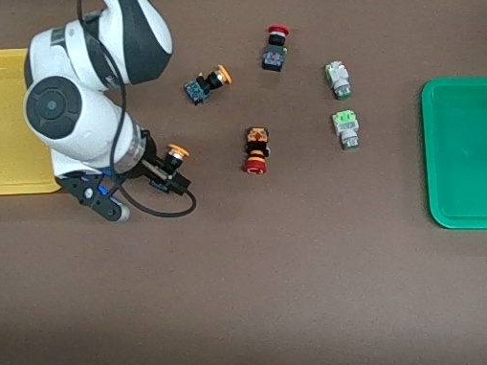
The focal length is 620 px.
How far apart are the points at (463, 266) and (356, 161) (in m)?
0.245
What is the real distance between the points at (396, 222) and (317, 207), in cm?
13.5
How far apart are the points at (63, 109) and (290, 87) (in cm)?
51.3
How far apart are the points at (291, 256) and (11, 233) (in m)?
0.467
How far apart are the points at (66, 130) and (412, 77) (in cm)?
66.6
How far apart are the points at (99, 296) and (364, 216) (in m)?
0.453
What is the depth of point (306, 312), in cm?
100.0
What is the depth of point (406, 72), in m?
1.139
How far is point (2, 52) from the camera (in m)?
1.121
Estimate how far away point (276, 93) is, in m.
1.123
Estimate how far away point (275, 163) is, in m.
1.079
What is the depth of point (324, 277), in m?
1.019
